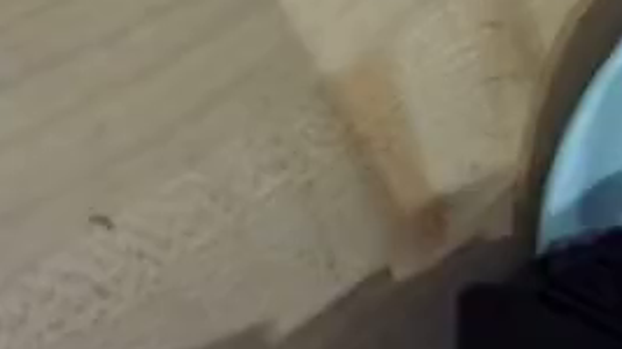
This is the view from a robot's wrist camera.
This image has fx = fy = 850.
**Question:** Please report the distance between the lens and the spot at <394, 187>.
**Answer:** I'd say 15.6 cm.

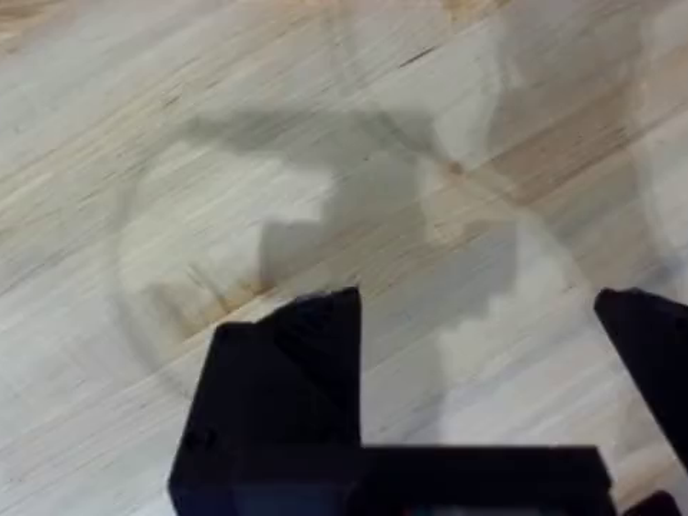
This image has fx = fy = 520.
**Question:** Please report the distance between the lens and the spot at <283, 36>.
**Answer:** I'd say 36.7 cm.

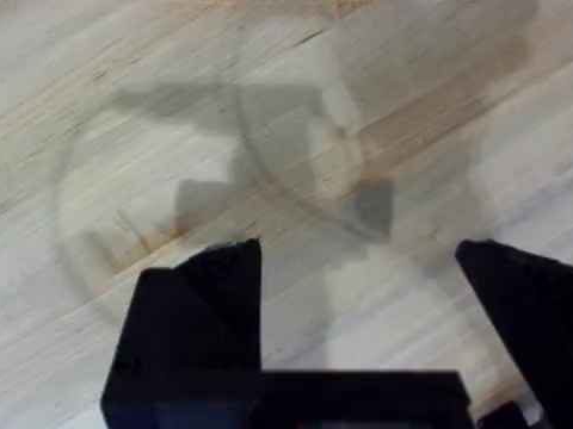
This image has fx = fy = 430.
**Question:** Please report the distance between the lens and the spot at <560, 201>.
**Answer:** I'd say 43.9 cm.

